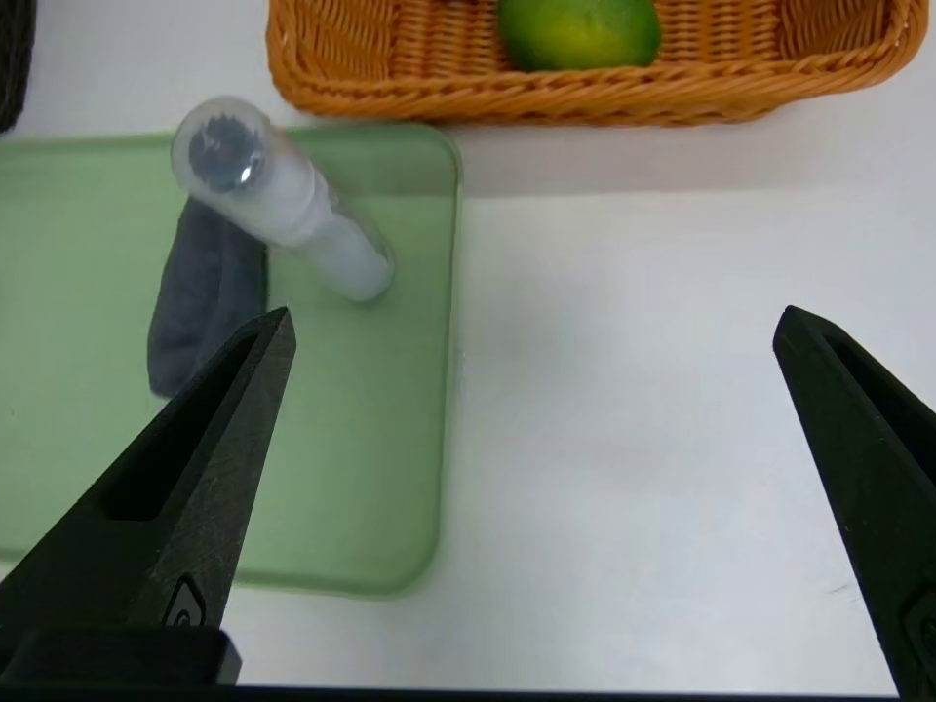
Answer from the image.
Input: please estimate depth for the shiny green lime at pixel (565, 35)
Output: 30.5 centimeters.
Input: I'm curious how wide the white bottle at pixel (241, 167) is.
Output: 3.8 centimeters.
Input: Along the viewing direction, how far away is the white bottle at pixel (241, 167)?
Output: 22.5 centimeters.
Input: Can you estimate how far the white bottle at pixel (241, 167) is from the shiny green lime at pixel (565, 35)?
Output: 17.4 centimeters.
